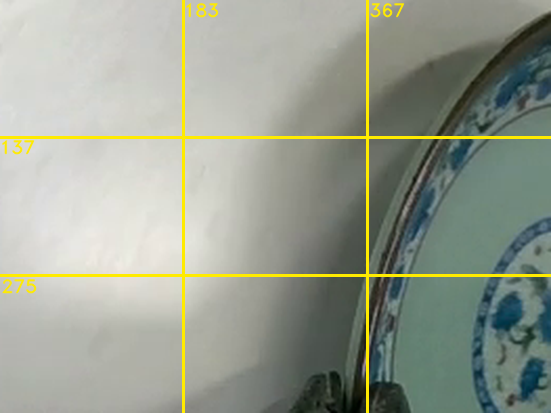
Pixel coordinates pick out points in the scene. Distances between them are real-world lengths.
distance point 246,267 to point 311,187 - 0.8 inches
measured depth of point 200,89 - 6.1 inches
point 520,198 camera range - 7.2 inches
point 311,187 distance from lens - 6.6 inches
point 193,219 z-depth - 6.1 inches
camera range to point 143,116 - 5.9 inches
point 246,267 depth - 6.4 inches
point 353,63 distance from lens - 6.7 inches
